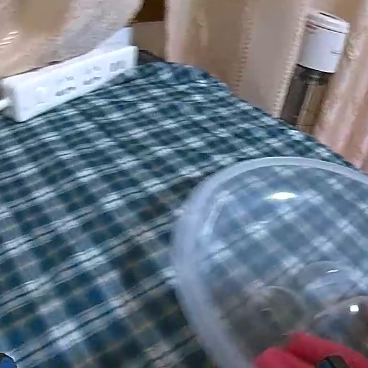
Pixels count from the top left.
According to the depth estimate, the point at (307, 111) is 69.3 centimeters from the camera.
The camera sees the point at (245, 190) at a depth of 28.2 centimeters.
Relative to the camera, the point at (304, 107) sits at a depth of 68.5 centimeters.
